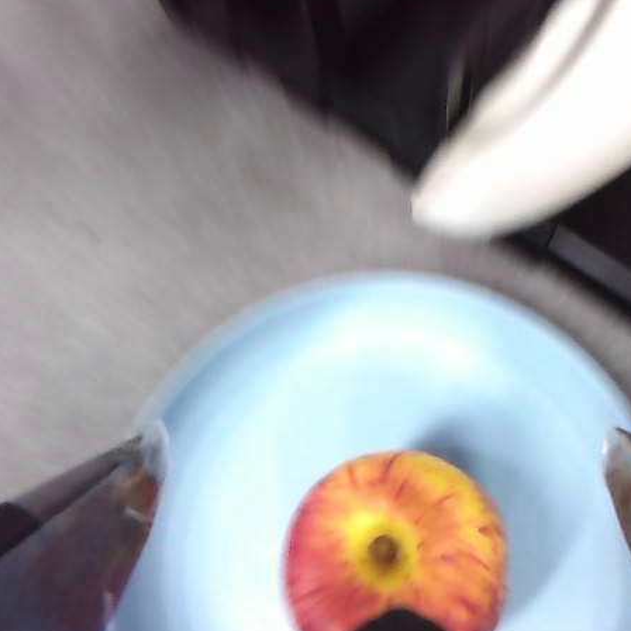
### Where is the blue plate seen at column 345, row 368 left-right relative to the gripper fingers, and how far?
Left 17 mm.

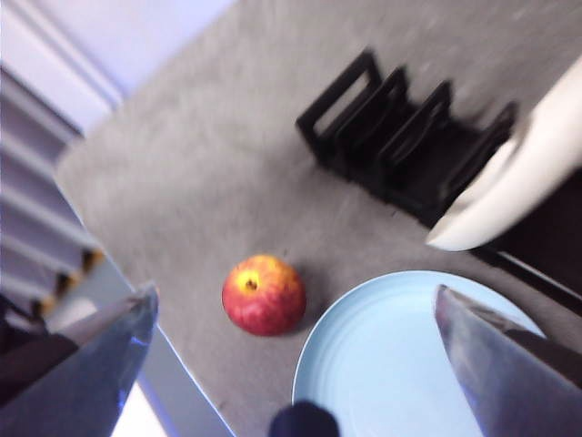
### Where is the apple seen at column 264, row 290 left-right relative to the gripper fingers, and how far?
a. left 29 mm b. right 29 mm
a

